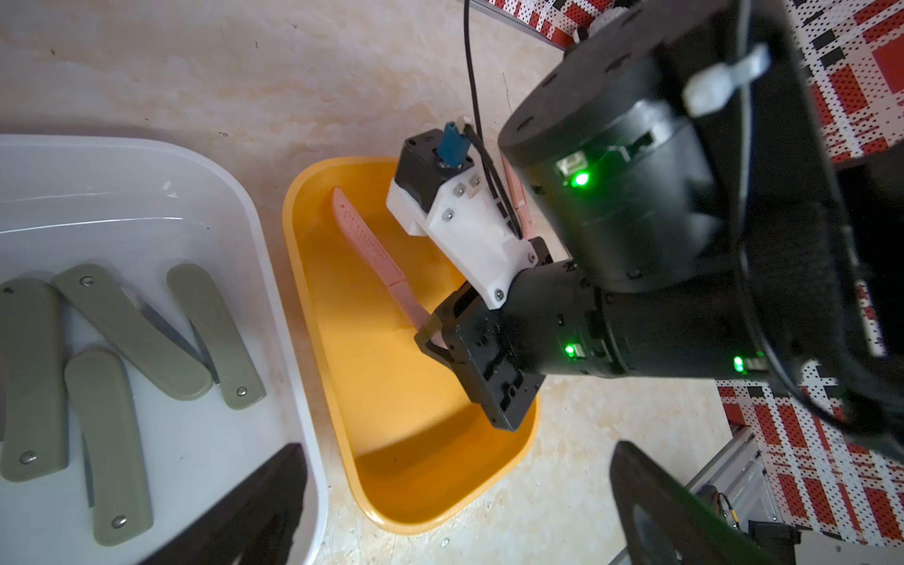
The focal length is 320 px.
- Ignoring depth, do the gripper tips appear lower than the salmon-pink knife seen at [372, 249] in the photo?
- Yes.
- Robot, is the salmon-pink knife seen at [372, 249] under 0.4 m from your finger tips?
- Yes.
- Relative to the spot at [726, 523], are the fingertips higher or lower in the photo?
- Higher.
